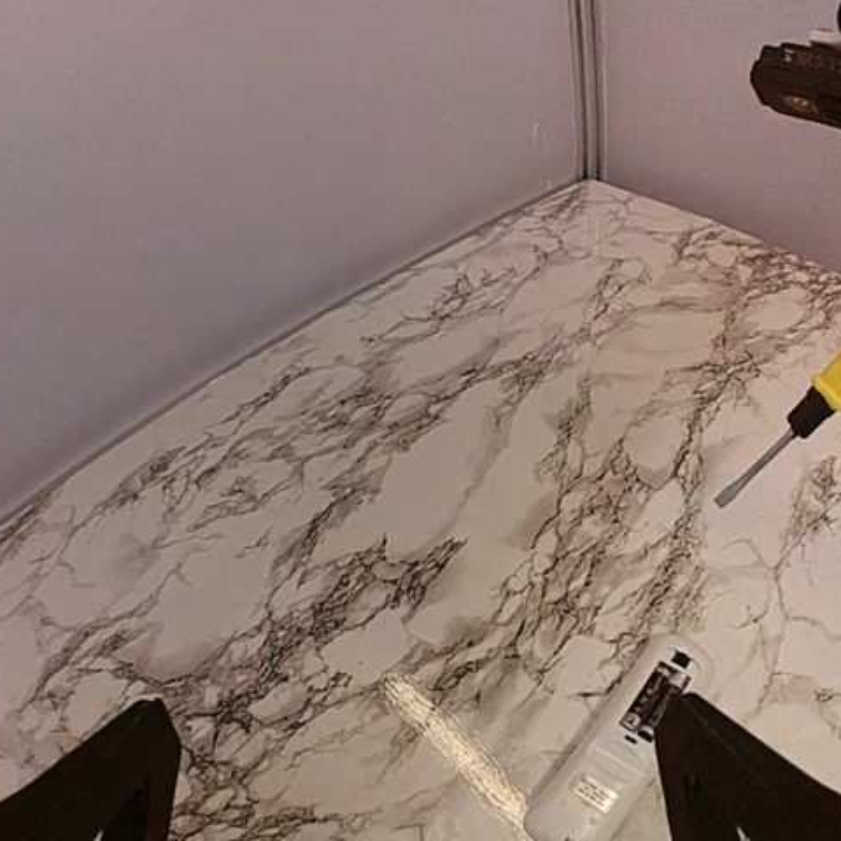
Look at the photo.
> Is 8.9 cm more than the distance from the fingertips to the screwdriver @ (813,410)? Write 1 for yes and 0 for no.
0
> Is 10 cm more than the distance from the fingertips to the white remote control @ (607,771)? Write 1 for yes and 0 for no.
0
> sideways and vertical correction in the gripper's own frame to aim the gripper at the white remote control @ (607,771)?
10.0 cm to the right and 17.9 cm down
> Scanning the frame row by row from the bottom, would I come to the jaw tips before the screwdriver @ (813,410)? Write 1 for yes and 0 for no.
1
